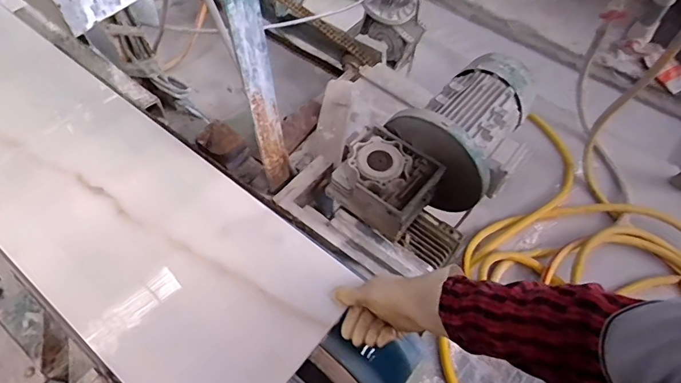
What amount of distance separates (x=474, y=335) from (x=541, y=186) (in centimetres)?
137.1

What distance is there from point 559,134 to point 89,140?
1.72m

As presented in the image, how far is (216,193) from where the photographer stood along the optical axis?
719 mm

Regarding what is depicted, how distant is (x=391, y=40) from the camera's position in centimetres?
156.6

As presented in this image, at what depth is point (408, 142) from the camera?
2.323ft

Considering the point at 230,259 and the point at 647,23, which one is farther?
the point at 647,23

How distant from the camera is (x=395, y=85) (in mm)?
1272

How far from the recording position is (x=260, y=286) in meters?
0.64

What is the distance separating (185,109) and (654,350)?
958 mm

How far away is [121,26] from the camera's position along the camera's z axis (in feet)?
2.72

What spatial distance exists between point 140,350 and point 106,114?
0.43m

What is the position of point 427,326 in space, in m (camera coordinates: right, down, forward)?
(0.104, 0.161, 0.532)

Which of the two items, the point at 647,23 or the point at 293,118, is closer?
the point at 293,118

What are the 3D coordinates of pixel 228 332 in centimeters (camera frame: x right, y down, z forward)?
(-15.5, 19.5, 61.4)

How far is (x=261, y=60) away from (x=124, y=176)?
31.3cm

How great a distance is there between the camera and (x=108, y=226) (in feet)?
2.23

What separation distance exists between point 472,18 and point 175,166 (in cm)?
195.9

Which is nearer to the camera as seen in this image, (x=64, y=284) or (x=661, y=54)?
(x=64, y=284)

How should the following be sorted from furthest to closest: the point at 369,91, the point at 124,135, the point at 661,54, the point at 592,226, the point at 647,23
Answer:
the point at 661,54 > the point at 592,226 > the point at 647,23 > the point at 369,91 > the point at 124,135

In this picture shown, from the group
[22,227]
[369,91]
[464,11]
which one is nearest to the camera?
[22,227]

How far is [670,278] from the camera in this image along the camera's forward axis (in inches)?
57.14

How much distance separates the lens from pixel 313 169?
813mm

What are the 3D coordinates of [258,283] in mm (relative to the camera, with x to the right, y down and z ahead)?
(-118, 133, 643)
